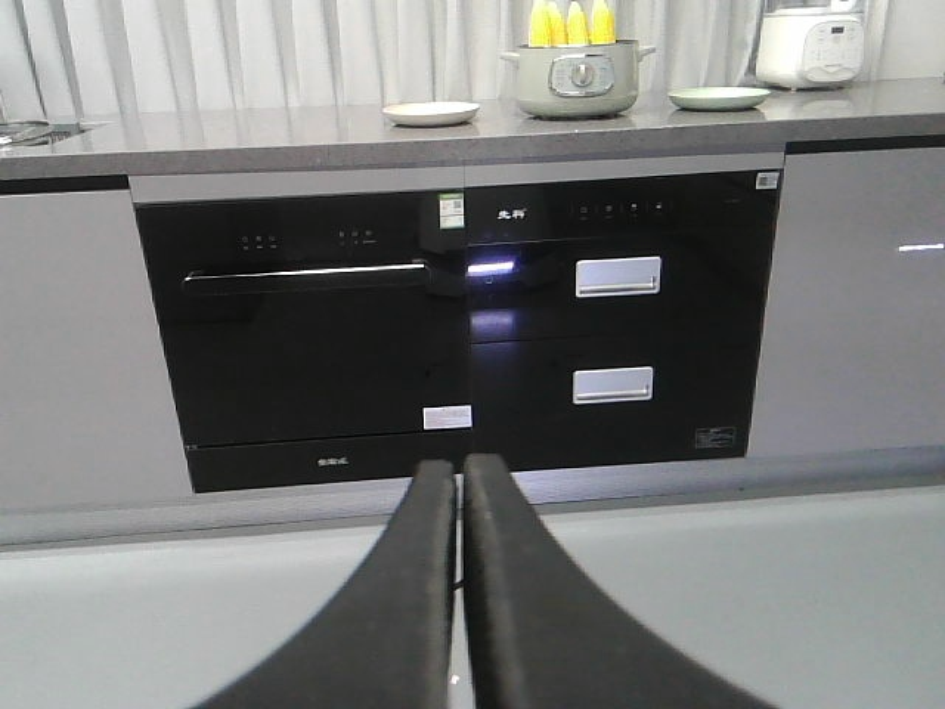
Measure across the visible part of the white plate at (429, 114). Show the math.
Real span ≈ 17.4 cm
Opposite edges: (384, 114), (474, 114)
Span in pixels = 474 - 384 = 90 px
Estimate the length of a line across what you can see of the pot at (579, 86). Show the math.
Real span ≈ 12.5 cm
Opposite edges: (577, 46), (582, 116)
Span in pixels = sqrt((582 - 577)^2 + (116 - 46)^2) = 70 px
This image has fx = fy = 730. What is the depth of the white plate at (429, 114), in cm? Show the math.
Distance from the camera = focal length * real span / span in pixels = 730 * 17.4 / 90 = 141.1 cm
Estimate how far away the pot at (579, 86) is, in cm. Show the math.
Distance from the camera = focal length * real span / span in pixels = 730 * 12.5 / 70 = 130.4 cm
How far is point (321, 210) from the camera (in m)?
1.314
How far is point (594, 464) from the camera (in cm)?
157.5
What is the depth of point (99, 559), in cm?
150.7
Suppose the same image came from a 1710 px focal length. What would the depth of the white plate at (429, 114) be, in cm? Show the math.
Distance from the camera = focal length * real span / span in pixels = 1710 * 17.4 / 90 = 330.6 cm
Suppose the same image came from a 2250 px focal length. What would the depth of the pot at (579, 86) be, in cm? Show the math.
Distance from the camera = focal length * real span / span in pixels = 2250 * 12.5 / 70 = 401.8 cm
